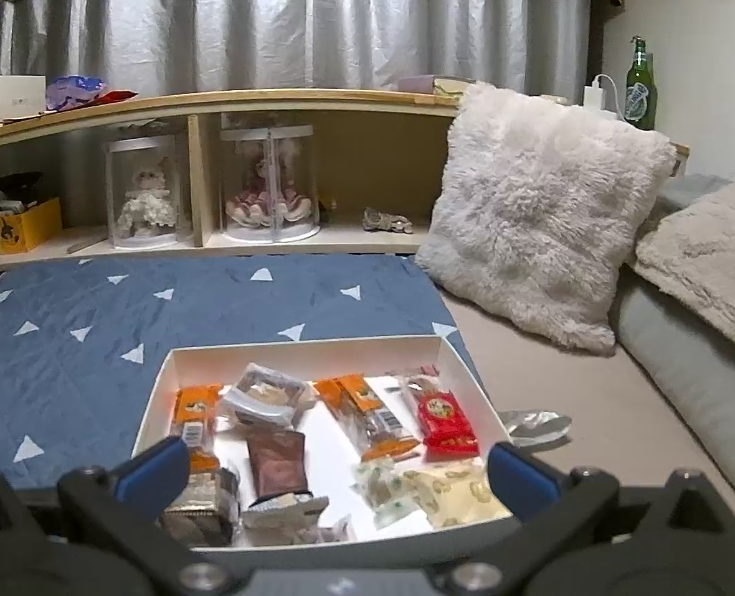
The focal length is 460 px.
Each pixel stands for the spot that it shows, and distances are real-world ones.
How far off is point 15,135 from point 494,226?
86.7cm

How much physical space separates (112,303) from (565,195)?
0.675 meters

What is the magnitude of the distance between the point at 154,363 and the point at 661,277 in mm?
668

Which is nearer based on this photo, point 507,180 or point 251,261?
point 507,180

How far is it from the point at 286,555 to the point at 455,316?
0.490 metres

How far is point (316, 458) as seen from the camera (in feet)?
1.326

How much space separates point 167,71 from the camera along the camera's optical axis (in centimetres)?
93.1

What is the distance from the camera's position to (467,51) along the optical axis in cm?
100.1

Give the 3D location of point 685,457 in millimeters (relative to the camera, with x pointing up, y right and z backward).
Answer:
(-178, 381, -428)

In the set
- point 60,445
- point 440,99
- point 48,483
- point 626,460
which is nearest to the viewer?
point 48,483

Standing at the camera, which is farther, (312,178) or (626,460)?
(312,178)

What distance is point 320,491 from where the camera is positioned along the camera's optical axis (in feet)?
1.200

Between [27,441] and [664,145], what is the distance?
889 mm

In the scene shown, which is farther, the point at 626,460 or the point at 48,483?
the point at 626,460

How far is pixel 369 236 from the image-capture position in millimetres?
896

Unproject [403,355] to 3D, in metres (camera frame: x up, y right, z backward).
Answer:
(-0.066, 0.042, -0.529)

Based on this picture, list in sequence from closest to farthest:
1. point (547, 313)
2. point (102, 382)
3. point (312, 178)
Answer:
point (102, 382) → point (547, 313) → point (312, 178)

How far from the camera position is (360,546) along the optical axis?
271mm

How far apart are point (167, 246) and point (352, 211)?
43.5 cm

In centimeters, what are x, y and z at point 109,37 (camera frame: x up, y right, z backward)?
(64.3, -59.9, -85.0)

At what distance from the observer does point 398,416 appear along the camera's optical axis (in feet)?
1.531

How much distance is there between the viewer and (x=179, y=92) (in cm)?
96.0

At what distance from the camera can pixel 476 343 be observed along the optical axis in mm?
628
